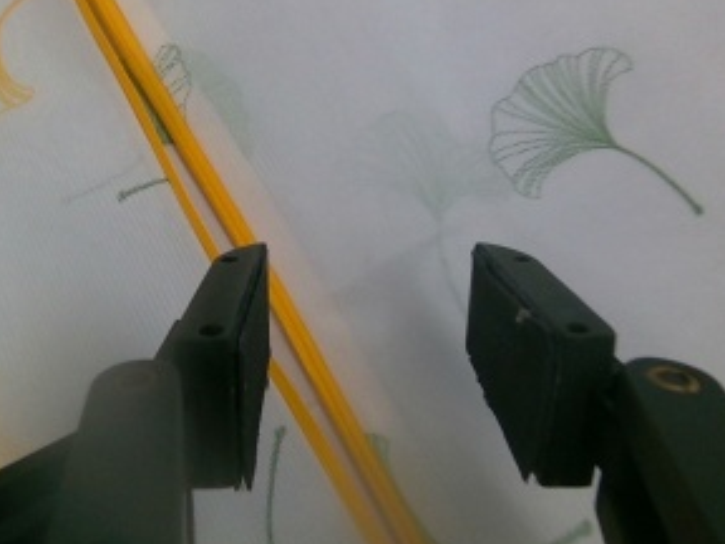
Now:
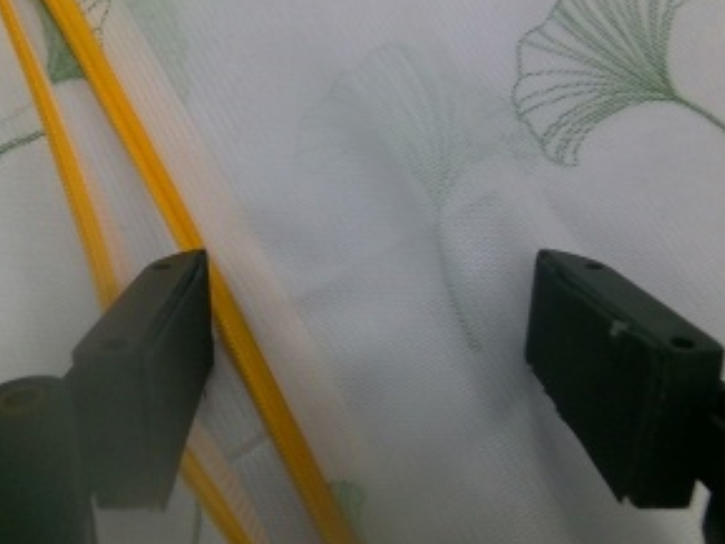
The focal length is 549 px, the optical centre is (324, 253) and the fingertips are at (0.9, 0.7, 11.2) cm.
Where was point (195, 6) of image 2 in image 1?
[252, 86]
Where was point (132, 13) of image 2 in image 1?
[206, 93]
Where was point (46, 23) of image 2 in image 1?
[146, 105]
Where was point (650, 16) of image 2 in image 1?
[590, 87]
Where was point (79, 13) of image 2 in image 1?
[167, 95]
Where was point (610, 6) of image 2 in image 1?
[559, 81]
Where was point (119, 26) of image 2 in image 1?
[197, 103]
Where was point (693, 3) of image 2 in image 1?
[623, 77]
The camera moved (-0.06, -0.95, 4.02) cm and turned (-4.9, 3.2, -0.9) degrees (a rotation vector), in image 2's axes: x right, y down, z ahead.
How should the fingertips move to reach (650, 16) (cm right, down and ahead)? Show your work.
Match in image 1: (590, 87)
Lens distortion: small
Without the rotation = (590, 87) rotated by (4.9, -3.2, 0.9) degrees = (563, 43)
Parallax in x = 563 - 650 = -87 px
Pixels from centre = 563 - 324 = 239 px
Depth = (focal length · move right - pixels from centre · move ahead) / parallax = (549 · (-0.06) - 239 · 4.02) / (-87) = (-32.94 - 960.78) / (-87) = -993.72 / (-87) = 11.4 cm
Right of the camera ≈ 6.9 cm
Down from the camera ≈ -5.0 cm
Offset = (right, down, depth) - fingertips = (6.9, -5.0, 11.4) - (0.9, 0.7, 11.2) = (6.0, -5.7, 0.2) cm
Between the fingers? no
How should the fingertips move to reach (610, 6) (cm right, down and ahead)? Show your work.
Match in image 1: (559, 81)
Lens distortion: small
Without the rotation = (559, 81) rotated by (4.9, -3.2, 0.9) degrees = (533, 36)
Parallax in x = 533 - 610 = -77 px
Pixels from centre = 533 - 324 = 209 px
Depth = (focal length · move right - pixels from centre · move ahead) / parallax = (549 · (-0.06) - 209 · 4.02) / (-77) = (-32.94 - 840.18) / (-77) = -873.12 / (-77) = 11.3 cm
Right of the camera = (x - centre x) · depth / focal length = (610 - 324) · 11.3 / 549 = 5.9 cm
Down from the camera = (y - centre y) · depth / focal length = (6 - 253) · 11.3 / 549 = -5.1 cm
Offset = (right, down, depth) - fingertips = (5.9, -5.1, 11.3) - (0.9, 0.7, 11.2) = (5.0, -5.8, 0.1) cm
Between the fingers? no
